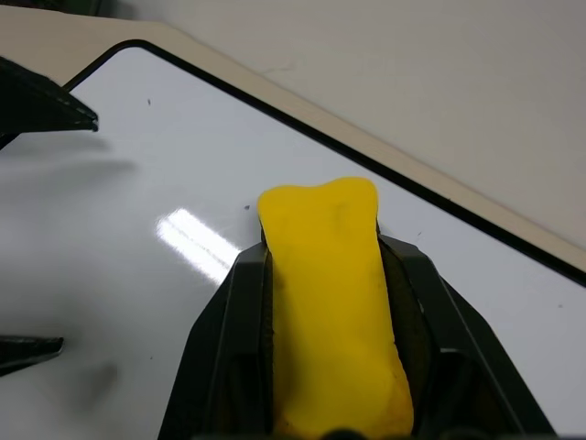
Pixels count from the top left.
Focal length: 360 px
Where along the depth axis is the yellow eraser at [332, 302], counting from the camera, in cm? ~8.3 cm
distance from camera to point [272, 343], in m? ~0.077 m
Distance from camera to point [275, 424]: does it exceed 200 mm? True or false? False
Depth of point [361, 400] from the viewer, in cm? ~7.1 cm
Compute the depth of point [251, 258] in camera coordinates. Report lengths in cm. ~8.7 cm
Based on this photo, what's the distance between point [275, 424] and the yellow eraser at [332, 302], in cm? ~2.8 cm
